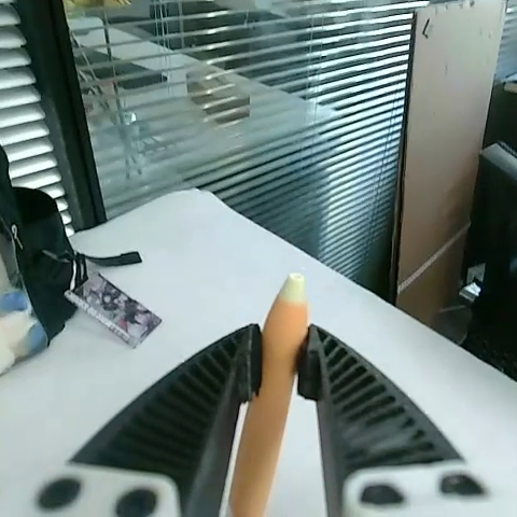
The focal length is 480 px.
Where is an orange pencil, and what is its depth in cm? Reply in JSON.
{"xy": [274, 377], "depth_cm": 13.6}
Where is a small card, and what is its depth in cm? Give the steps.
Position in the image: (97, 296)
Opposite edges: (81, 285), (148, 334)
Size in the image = sqrt((148 - 81)**2 + (334 - 285)**2) = 83 px
Physical size ~ 9.6 cm
Distance from the camera = focal length * physical size / size in the image = 480 * 9.6 / 83 = 55.5 cm
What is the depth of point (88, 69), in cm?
65.8
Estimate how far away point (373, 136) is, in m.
1.24
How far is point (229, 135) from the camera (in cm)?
89.8
